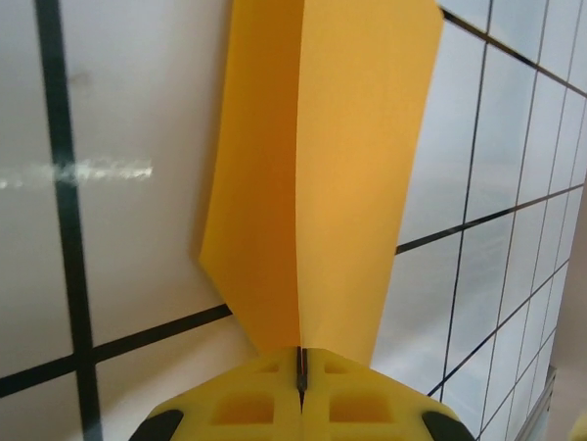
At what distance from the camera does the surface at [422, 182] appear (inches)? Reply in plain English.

The surface at [422, 182] sits about 6.9 inches away.

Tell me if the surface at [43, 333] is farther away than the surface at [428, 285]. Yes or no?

no

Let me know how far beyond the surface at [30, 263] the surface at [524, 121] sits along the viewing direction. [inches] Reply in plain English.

The surface at [524, 121] sits 7.8 inches further back.

